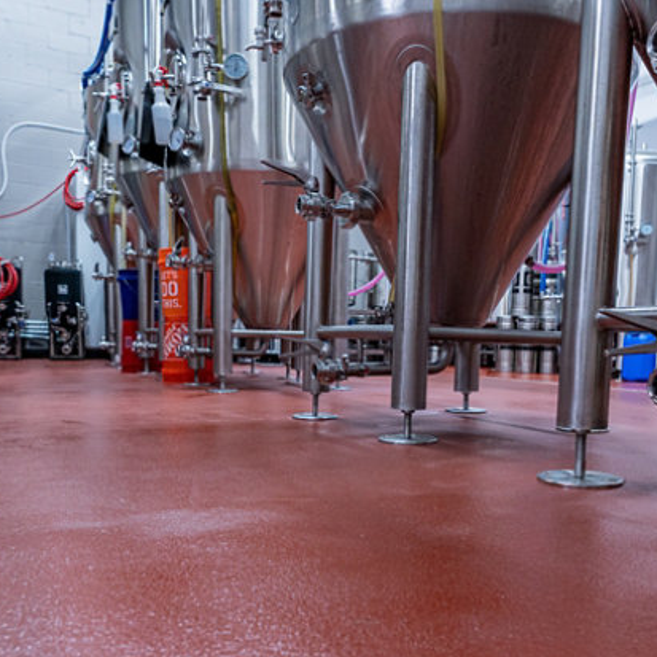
Operator: What's the depth of the vertical stainless pipe located at (414, 241) in this frame? (in m)
Robot: 1.65m.
Operator: Give me the direct distance from the leg base plate located at (581, 481) to the orange canister located at (174, 320). (in m)
Robot: 2.11m.
Operator: Between the orange canister located at (174, 320) and the leg base plate located at (581, 481), what's closest to the camera?
Robot: The leg base plate.
Operator: Find the distance between the spot at pixel (590, 134) and the camera. (in m)
Robot: 1.38m.
Operator: please estimate depth for the spot at pixel (465, 72)
(in m)
Robot: 1.64m.
